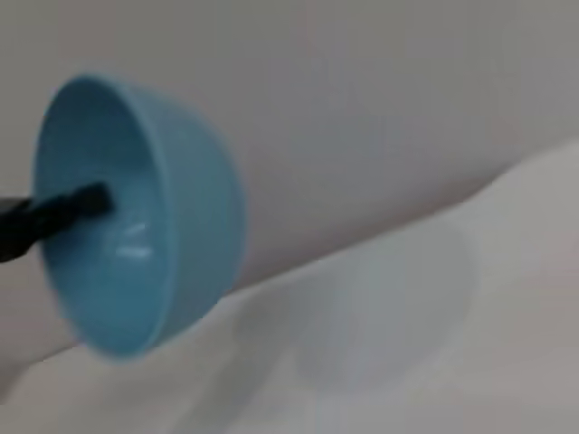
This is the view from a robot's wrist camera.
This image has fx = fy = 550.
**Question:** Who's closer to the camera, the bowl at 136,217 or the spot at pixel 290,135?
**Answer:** The bowl at 136,217

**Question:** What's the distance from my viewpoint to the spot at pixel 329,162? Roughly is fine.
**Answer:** Roughly 45 cm

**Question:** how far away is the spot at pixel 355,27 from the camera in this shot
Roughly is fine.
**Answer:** Roughly 38 cm

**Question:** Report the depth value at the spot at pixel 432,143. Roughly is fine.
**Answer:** Roughly 42 cm

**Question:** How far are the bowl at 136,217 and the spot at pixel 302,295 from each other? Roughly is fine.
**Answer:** Roughly 16 cm

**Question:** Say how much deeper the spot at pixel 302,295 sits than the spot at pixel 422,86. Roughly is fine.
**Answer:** Roughly 7 cm

